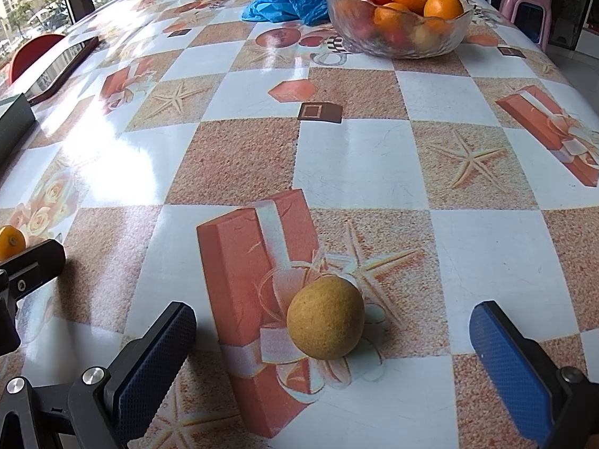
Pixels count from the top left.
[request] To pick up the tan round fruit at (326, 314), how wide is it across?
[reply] The tan round fruit at (326, 314) measures 2.4 centimetres across.
